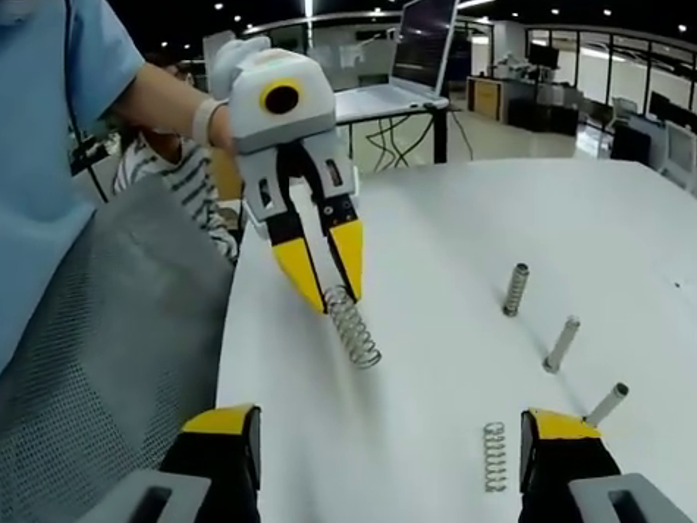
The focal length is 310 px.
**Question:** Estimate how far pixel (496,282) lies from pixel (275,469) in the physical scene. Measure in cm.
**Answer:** About 28.5 centimetres

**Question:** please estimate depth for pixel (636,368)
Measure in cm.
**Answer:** About 18.8 centimetres

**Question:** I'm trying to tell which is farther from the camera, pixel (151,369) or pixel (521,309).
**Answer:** Pixel (521,309)

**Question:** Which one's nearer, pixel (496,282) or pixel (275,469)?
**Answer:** Pixel (275,469)

